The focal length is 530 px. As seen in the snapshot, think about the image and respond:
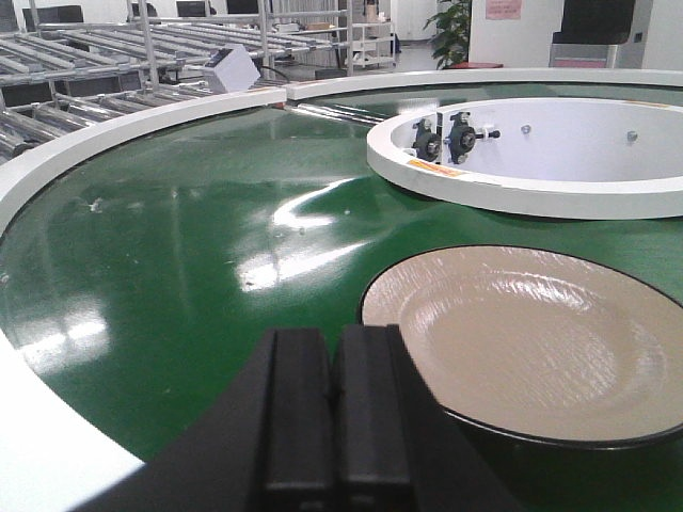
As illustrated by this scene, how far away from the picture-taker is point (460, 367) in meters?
0.333

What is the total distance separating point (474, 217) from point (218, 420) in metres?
0.563

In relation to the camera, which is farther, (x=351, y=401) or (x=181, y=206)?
(x=181, y=206)

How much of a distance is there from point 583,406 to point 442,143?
0.786 metres

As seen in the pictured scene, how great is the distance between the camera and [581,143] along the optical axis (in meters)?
1.058

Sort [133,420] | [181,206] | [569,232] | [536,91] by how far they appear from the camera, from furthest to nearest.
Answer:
[536,91] > [181,206] > [569,232] > [133,420]

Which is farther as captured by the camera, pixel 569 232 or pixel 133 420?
pixel 569 232

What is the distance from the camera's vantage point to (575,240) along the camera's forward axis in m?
0.547

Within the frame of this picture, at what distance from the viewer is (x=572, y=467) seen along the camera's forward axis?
0.909ft

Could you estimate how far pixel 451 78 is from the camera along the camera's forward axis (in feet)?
5.004

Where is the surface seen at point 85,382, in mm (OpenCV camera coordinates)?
(-168, 105, 367)

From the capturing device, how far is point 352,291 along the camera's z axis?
46.4 centimetres

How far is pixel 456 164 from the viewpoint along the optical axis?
107.0 centimetres

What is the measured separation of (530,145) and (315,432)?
1.108 m

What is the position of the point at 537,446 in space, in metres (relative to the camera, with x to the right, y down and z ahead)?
(0.105, 0.108, 0.265)

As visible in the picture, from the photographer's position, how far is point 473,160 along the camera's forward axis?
3.540 ft

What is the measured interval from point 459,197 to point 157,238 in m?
0.358

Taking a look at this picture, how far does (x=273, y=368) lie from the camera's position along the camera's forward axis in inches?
3.99

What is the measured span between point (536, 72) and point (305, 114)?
0.739m

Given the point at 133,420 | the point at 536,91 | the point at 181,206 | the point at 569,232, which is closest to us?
the point at 133,420

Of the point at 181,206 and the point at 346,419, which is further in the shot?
the point at 181,206

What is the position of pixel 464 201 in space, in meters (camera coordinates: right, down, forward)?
(0.166, -0.037, 0.634)

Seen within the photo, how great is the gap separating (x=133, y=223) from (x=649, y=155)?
2.966 ft
